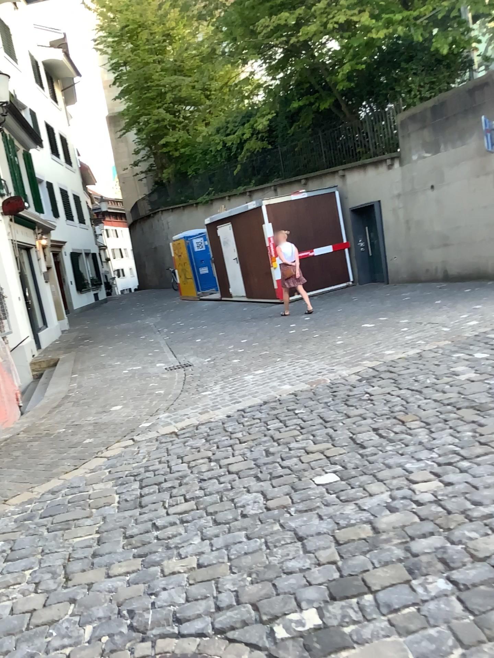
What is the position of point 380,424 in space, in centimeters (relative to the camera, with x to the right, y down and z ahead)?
(95, 72, 382)

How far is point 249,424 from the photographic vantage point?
4414mm

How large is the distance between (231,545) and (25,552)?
44.5 inches

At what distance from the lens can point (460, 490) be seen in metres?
2.61

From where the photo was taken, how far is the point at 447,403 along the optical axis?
3982 millimetres

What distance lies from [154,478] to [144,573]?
1.19 metres

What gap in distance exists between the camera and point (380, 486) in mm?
2852

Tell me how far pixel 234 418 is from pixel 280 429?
1.96 feet

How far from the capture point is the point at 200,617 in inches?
79.2

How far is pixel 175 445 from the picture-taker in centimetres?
425

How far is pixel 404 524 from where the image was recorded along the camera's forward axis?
2406mm

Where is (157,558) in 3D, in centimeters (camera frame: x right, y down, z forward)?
(-42, 111, 256)

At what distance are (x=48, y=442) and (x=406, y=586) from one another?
3.65 metres

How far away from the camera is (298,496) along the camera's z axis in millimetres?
2941

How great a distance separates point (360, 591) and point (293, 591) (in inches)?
10.0

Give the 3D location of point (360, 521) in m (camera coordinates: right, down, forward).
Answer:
(0.53, 0.92, 2.51)

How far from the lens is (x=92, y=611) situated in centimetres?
219
